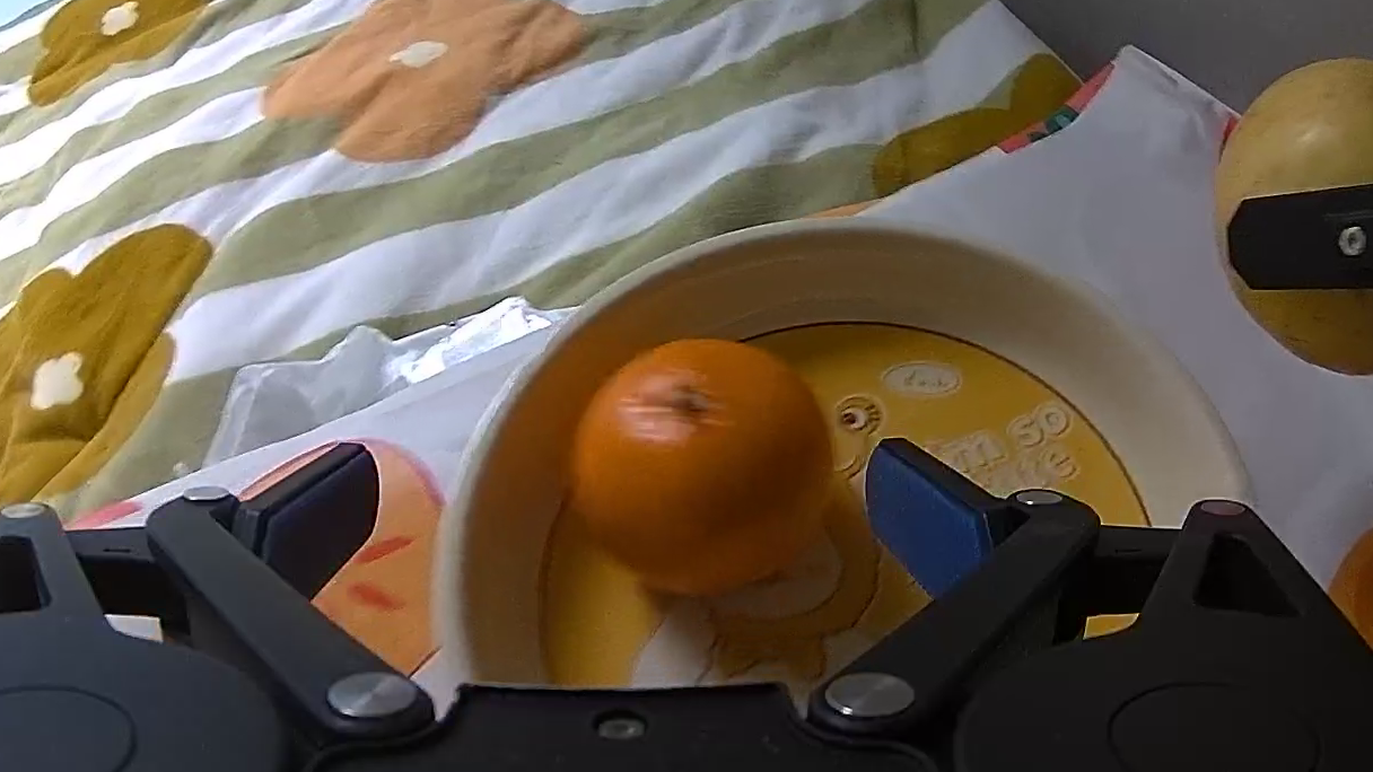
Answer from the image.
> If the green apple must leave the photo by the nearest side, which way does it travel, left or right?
Right.
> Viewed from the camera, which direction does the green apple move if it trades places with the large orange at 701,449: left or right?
Left.
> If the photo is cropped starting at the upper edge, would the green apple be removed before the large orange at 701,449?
Yes.
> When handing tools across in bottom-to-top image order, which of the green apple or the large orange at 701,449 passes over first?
The large orange.
